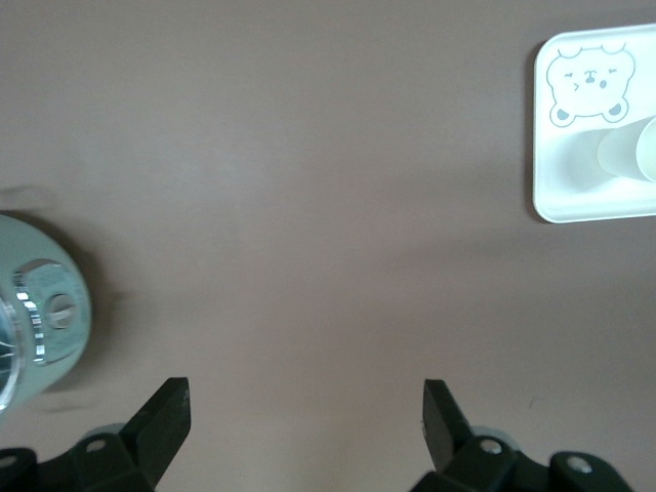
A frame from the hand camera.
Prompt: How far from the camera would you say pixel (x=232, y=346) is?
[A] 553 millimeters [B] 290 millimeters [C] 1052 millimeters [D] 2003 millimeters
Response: A

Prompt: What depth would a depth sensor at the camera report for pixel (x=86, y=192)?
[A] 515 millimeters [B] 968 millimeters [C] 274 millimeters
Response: A

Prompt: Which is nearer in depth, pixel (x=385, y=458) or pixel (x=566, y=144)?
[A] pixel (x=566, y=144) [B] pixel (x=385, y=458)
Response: A

